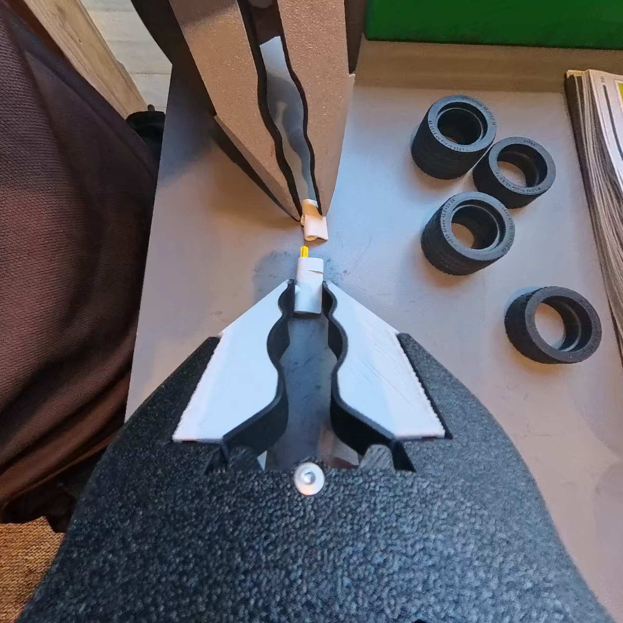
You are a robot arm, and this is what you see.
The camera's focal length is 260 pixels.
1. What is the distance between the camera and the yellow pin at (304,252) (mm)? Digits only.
154
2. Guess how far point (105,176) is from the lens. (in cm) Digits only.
16.4
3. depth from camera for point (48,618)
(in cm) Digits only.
3.8
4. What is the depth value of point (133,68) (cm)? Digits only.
101.1
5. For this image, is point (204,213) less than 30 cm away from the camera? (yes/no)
yes
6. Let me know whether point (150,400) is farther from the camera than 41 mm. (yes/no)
yes
